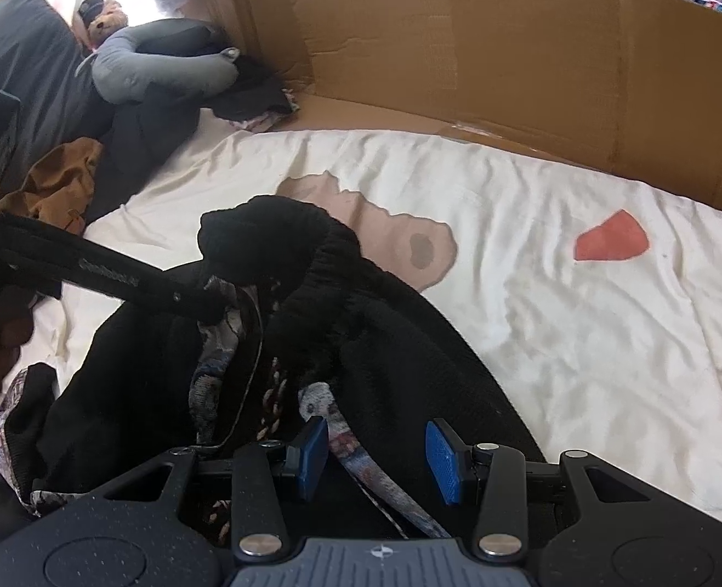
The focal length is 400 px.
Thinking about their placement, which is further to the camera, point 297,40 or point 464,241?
point 297,40

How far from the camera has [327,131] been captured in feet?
1.611

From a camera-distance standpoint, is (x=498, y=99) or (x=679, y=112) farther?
(x=498, y=99)

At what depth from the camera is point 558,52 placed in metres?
0.319

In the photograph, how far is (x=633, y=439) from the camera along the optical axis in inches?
7.25

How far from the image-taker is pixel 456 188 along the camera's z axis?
1.189ft

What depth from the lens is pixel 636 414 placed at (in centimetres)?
19.3

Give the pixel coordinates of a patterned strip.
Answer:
(367, 473)

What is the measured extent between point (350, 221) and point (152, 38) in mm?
605

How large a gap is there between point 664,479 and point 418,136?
16.07 inches

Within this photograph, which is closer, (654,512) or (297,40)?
(654,512)

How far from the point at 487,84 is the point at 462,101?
4.9cm

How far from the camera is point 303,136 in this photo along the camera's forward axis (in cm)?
48.7

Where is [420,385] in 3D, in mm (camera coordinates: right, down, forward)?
(26, 40, 174)

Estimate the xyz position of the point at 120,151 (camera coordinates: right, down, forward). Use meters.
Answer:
(-0.341, -0.208, 0.485)

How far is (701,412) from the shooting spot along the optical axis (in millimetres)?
174

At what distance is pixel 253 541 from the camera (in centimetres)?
5.4

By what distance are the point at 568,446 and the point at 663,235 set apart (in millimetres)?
206
